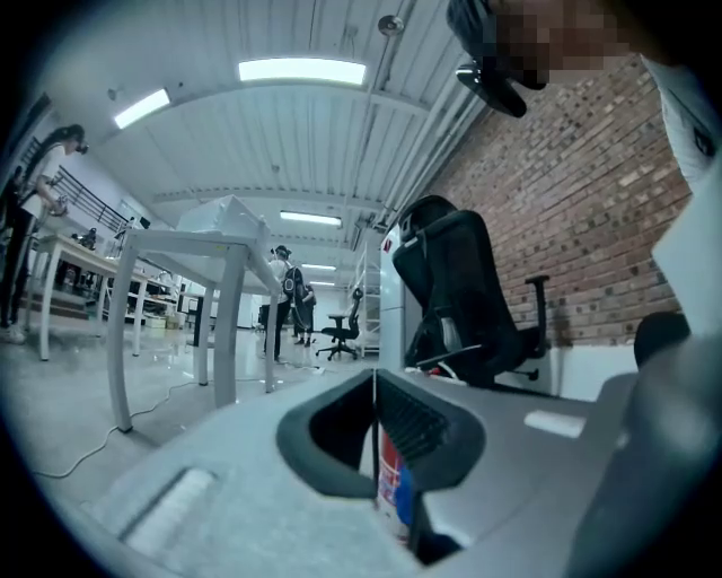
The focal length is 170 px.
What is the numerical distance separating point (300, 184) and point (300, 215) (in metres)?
0.62

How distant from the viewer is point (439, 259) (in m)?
0.60

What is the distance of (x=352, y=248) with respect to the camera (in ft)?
15.28

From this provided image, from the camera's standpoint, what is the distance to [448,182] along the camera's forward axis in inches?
69.55

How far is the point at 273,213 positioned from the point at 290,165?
4.882 feet

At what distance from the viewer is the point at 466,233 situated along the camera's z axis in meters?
0.49

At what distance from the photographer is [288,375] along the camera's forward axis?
4.422 ft

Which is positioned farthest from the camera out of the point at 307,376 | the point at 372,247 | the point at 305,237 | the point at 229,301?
the point at 305,237

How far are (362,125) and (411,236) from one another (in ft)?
7.42

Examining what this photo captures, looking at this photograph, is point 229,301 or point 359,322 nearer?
point 229,301

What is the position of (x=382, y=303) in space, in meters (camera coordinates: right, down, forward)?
(0.156, 0.215, 1.840)

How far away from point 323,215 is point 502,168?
316.3 centimetres

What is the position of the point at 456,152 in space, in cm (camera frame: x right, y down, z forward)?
(103.1, -154.3, 157.6)

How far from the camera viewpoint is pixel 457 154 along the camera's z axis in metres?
1.56

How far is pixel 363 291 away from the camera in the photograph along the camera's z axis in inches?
112.23

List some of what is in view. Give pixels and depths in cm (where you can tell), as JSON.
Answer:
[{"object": "office chair", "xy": [463, 294], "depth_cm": 59.5}, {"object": "white table", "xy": [181, 244]}]

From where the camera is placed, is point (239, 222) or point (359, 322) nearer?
point (239, 222)

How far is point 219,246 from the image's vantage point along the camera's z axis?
0.42 m
